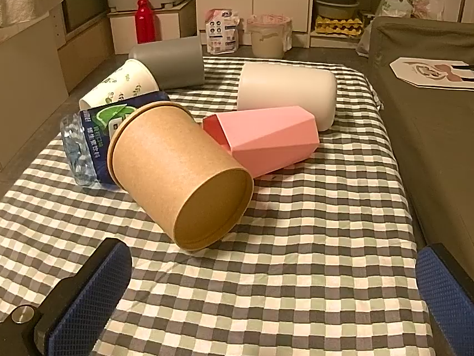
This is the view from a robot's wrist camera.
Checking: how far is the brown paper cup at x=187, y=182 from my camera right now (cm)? Along the camera's viewing axis, the brown paper cup at x=187, y=182 is 21.0 cm out.
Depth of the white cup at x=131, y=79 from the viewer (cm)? The camera sees the white cup at x=131, y=79 at a depth of 36.3 cm.
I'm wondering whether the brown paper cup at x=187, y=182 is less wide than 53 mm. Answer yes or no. No.
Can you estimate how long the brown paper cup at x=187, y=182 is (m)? End to end, the brown paper cup at x=187, y=182 spans about 0.116 m.
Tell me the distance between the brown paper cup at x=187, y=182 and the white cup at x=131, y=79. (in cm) Between the brown paper cup at x=187, y=182 and the white cup at x=131, y=79, the distance is 21.2 cm.
